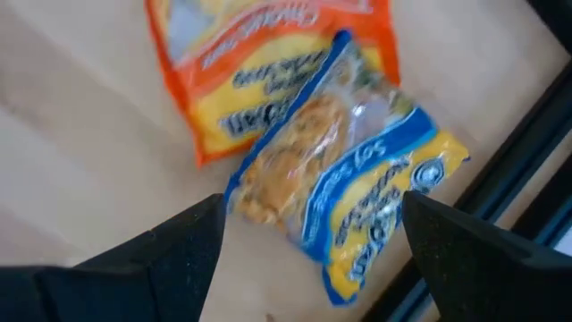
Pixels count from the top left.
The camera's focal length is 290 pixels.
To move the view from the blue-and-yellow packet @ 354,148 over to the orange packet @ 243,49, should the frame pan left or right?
Left.
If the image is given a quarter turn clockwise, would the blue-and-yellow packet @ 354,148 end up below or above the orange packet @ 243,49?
Below.
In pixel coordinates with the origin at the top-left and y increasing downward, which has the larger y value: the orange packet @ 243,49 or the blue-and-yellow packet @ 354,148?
The blue-and-yellow packet.
